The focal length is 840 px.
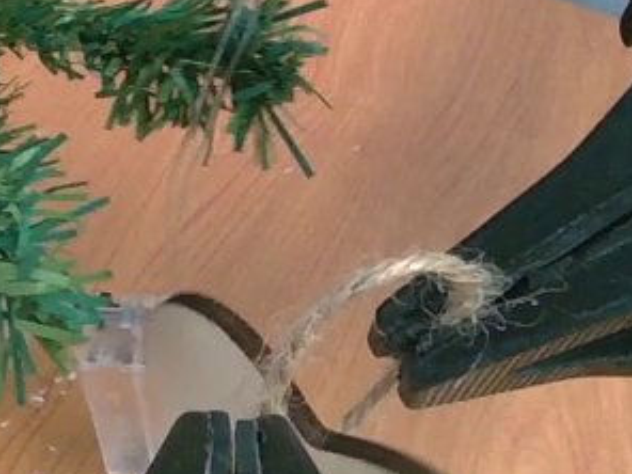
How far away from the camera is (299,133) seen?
46.0 cm

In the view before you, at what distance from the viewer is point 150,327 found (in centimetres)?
21.2

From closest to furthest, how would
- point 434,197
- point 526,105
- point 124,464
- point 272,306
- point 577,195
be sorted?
point 577,195 < point 124,464 < point 272,306 < point 434,197 < point 526,105

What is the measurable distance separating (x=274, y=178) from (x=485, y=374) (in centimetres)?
32.2

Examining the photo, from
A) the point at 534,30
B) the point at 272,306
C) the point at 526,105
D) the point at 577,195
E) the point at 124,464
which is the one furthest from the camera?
the point at 534,30

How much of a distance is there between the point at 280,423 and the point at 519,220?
0.043 meters

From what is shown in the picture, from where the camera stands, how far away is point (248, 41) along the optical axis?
0.497 feet

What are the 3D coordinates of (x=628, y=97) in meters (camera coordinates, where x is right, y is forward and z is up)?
(0.041, 0.114, 0.019)

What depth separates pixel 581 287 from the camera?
110 mm

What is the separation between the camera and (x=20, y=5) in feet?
0.622

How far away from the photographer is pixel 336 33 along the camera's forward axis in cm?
53.9

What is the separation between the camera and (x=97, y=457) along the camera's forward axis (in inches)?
12.03

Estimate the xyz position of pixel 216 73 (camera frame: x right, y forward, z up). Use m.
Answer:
(-0.019, 0.156, 0.031)

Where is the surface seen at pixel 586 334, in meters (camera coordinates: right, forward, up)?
(0.034, 0.113, -0.012)

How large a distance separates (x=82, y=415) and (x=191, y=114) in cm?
19.0

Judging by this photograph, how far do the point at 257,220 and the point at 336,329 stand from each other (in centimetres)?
6.9

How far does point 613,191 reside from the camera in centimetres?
11.0

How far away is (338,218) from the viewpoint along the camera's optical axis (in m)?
0.423

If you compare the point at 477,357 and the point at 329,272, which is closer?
the point at 477,357

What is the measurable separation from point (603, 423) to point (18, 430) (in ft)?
0.802

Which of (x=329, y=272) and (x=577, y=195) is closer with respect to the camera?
(x=577, y=195)
